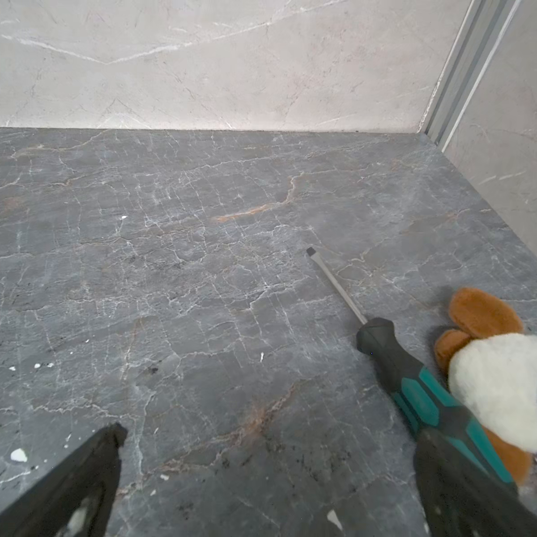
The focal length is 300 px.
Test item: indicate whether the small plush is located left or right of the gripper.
Right

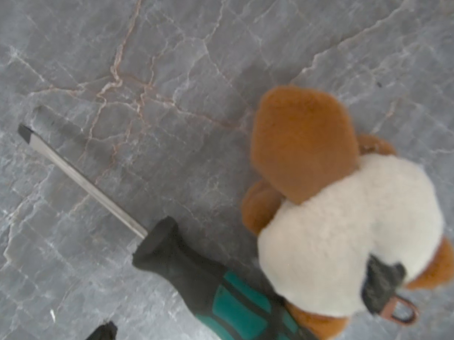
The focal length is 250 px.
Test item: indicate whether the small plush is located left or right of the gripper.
Right

